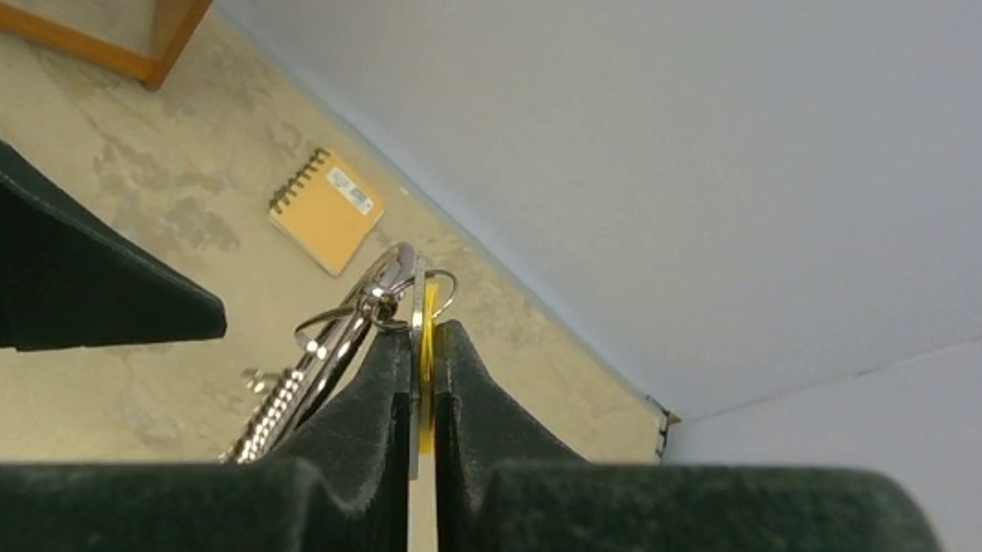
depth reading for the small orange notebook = 65 centimeters
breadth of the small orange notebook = 8 centimeters
